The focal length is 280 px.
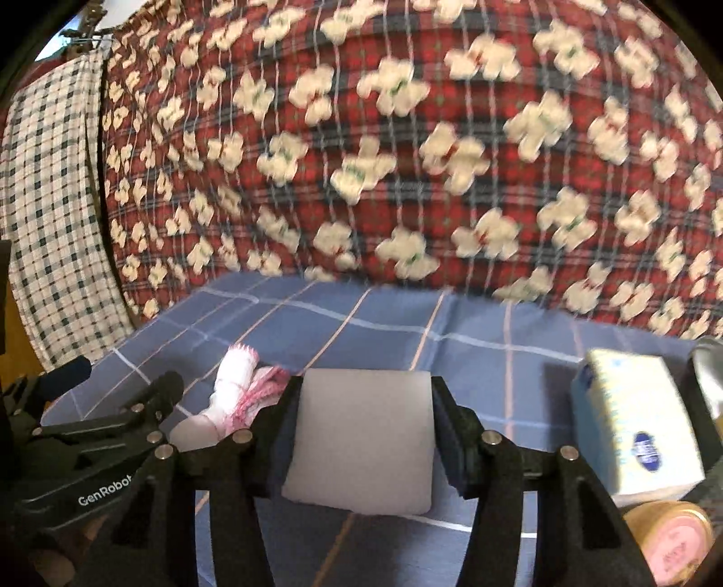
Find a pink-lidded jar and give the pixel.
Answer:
(673, 542)

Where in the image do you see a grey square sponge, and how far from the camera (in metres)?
(364, 436), 0.093 metres

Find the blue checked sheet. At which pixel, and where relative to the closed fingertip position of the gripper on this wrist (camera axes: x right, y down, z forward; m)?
[398, 334], offset (0.033, -0.012, 0.152)

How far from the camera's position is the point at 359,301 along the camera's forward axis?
34.0 centimetres

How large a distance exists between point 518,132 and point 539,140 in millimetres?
24

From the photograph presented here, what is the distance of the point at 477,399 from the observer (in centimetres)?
20.2

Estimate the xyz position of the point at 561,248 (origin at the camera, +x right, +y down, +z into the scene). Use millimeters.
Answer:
(229, -73, 259)

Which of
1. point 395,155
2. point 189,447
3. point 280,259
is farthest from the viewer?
point 280,259

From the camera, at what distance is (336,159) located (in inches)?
11.31

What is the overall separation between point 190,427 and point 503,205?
0.336m

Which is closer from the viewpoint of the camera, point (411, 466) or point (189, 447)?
point (411, 466)

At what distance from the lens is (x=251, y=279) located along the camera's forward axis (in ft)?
1.401

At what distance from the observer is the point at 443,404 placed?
0.307 feet

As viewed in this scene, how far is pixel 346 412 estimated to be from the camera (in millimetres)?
100

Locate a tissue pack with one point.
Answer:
[637,420]

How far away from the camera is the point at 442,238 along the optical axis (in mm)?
304

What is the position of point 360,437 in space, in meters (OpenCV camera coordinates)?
(-0.001, 0.046, 0.093)

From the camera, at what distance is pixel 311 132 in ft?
0.904

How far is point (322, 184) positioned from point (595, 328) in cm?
39.9

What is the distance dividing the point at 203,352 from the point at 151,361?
71 millimetres

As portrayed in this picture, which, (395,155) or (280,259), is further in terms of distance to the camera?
(280,259)
